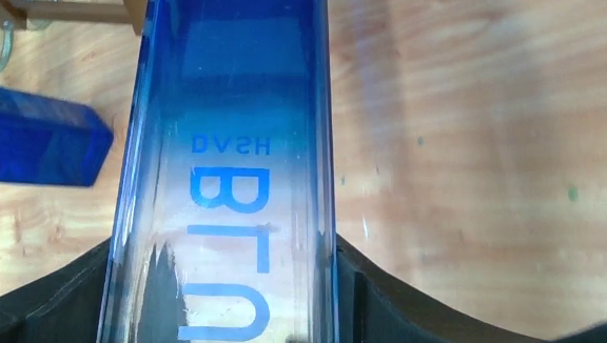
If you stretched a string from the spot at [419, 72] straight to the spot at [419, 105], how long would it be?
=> The distance separating the spot at [419, 72] and the spot at [419, 105] is roughly 17 millimeters.
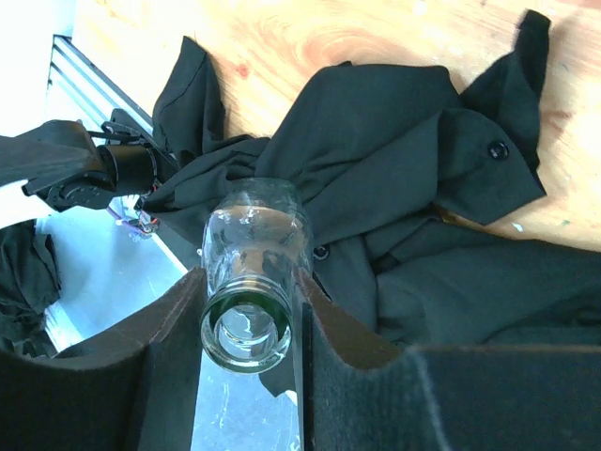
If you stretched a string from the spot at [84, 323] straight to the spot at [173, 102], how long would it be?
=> The distance separating the spot at [84, 323] and the spot at [173, 102] is roughly 493 millimeters.
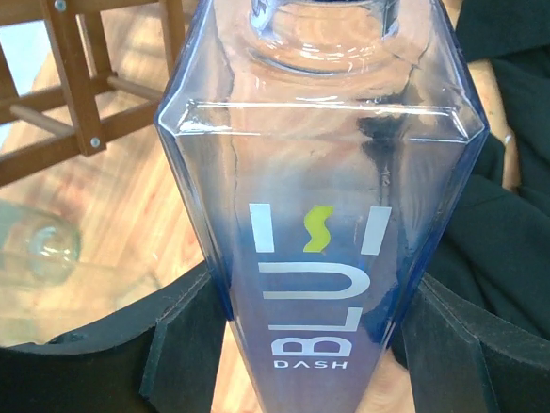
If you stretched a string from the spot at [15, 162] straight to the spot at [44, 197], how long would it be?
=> The distance separating the spot at [15, 162] and the spot at [44, 197] is roughly 196 millimeters.
